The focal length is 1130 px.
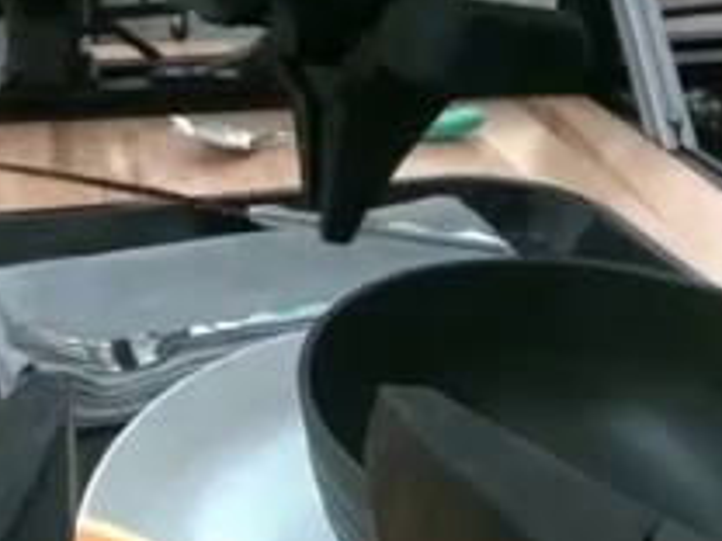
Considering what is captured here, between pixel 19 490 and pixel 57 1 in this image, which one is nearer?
pixel 19 490

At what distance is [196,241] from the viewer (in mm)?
560

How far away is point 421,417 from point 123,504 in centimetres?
26.0

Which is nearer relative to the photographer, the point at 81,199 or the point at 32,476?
the point at 32,476

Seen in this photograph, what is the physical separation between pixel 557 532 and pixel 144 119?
0.70 m

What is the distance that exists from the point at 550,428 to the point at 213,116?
443 mm

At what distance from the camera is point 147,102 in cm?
75.3

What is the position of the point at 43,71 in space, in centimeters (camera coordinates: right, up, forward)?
(-20.8, 13.1, 70.8)

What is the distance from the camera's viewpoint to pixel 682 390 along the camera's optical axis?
1.199 feet

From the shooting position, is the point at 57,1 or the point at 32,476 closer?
the point at 32,476

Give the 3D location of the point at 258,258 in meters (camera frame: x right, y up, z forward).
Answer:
(-0.050, 0.006, 0.526)

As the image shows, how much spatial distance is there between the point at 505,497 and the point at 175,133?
65.9 cm

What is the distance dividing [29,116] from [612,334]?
0.49m

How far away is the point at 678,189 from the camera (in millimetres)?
687

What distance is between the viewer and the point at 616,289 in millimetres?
370

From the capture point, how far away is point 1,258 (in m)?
0.52

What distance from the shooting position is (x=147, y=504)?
1.136ft

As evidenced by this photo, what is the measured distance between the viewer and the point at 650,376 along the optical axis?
369mm

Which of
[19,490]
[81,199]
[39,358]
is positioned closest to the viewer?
[19,490]

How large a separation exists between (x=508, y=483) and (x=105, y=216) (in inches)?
18.92

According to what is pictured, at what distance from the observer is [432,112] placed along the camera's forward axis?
0.44 m

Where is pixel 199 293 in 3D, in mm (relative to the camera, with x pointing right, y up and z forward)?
(-73, -10, 494)

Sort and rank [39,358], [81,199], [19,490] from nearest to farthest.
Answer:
[19,490], [39,358], [81,199]
